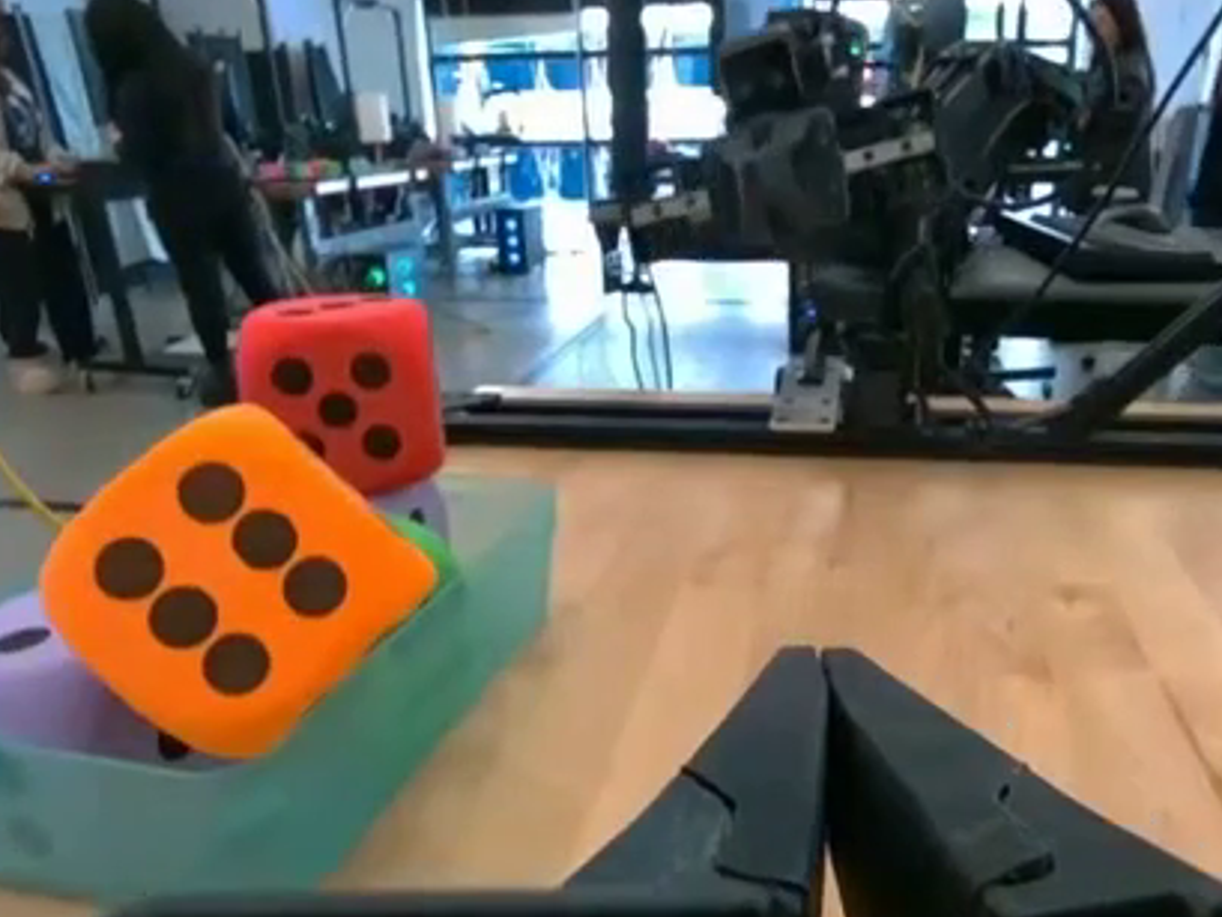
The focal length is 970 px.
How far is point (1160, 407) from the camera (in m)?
0.80
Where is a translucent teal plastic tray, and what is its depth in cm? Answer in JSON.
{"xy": [67, 825], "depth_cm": 30.3}
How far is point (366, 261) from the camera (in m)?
4.24
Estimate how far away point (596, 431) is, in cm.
77.3
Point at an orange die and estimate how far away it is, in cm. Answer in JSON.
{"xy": [231, 574], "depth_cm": 27.7}
